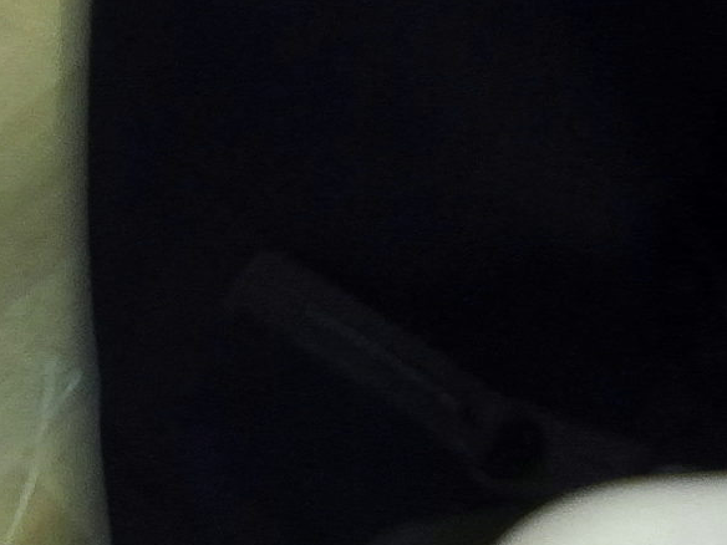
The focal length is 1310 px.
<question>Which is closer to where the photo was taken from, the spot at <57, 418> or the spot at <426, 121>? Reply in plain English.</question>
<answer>The spot at <426, 121> is nearer the lens.</answer>
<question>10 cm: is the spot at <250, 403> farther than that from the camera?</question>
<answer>Yes.</answer>
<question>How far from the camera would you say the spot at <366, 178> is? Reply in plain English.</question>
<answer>21.1 cm from the camera.</answer>
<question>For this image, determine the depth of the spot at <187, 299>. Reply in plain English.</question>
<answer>Approximately 22.7 cm.</answer>
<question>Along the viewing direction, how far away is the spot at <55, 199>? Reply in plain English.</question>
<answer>About 23.2 cm.</answer>
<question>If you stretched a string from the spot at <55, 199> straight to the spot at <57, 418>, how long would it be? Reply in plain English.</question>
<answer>Straight line: 4.5 cm.</answer>
